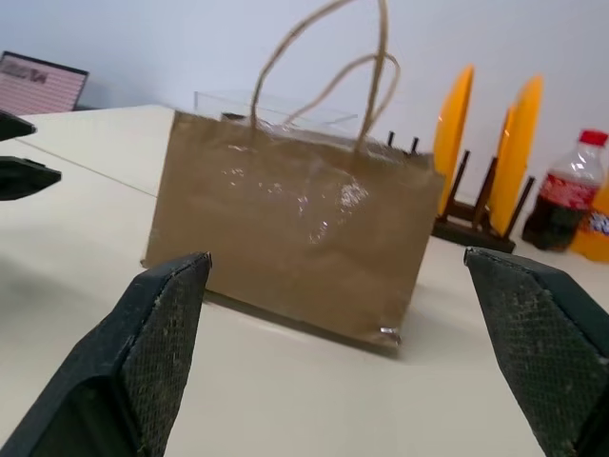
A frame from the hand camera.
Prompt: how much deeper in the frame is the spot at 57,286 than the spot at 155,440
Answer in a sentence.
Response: Taking the spot at 155,440 as the reference, the spot at 57,286 is farther away by 214 mm.

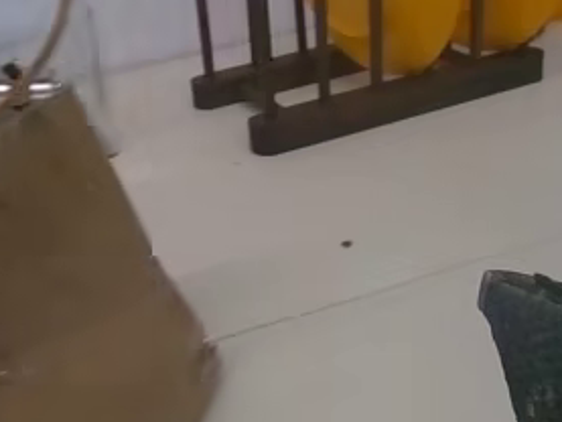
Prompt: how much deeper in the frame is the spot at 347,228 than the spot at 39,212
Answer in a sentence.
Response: Taking the spot at 39,212 as the reference, the spot at 347,228 is farther away by 171 mm.

